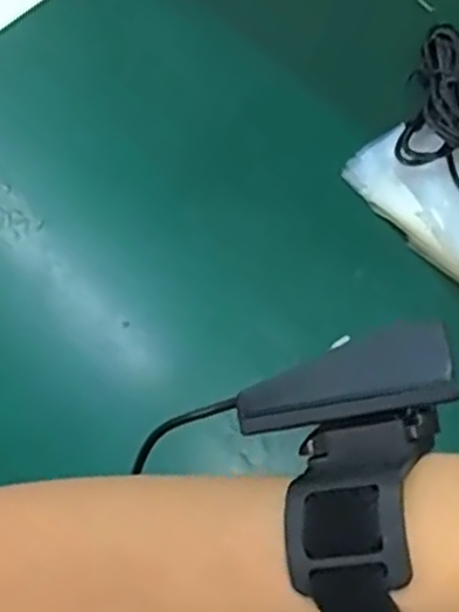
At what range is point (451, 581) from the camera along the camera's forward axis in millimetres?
197

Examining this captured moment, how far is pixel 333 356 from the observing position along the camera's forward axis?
245 millimetres

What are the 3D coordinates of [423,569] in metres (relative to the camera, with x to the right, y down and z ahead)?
(0.052, 0.070, 0.200)

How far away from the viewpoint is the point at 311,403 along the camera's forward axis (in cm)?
24.0

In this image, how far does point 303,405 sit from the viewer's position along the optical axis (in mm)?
240

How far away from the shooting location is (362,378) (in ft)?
0.784

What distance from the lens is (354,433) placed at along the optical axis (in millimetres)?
233

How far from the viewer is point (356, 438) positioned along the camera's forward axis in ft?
0.764

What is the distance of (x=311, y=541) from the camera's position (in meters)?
0.212

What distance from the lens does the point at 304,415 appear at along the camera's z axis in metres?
0.240
